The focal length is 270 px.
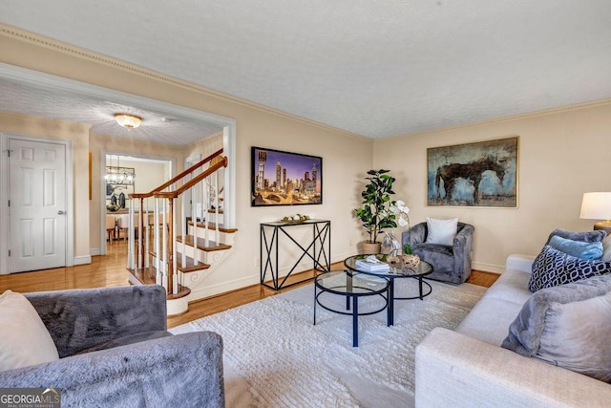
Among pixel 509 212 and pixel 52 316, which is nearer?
pixel 52 316

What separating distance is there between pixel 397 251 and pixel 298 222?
1424mm

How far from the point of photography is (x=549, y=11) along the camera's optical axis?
5.93 ft

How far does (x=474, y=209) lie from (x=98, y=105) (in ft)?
18.7

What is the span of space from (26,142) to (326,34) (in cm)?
494

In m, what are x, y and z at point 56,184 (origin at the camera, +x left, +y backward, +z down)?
(4.05, -4.42, -0.31)

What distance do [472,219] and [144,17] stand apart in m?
4.82

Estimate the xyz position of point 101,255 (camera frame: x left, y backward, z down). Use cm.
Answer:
(401, -534, 101)

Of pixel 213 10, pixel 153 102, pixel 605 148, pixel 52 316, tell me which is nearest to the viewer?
pixel 52 316

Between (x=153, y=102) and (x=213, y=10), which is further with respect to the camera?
(x=153, y=102)

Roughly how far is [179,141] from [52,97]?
238 centimetres

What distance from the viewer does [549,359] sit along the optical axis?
0.99m

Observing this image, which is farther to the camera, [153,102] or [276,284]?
[276,284]

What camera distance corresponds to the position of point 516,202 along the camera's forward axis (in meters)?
3.98

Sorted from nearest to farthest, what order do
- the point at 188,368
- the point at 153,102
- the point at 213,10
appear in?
the point at 188,368, the point at 213,10, the point at 153,102

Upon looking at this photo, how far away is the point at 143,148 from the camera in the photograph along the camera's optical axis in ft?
18.6

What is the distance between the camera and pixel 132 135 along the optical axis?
17.2ft

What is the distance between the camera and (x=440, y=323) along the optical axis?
8.13ft

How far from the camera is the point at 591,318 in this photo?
0.97 metres

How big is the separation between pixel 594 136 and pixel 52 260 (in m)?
8.00

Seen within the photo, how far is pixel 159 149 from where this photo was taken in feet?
19.4

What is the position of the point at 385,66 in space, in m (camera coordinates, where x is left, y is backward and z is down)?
(-0.75, -2.55, -1.29)

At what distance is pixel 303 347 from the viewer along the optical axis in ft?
6.84
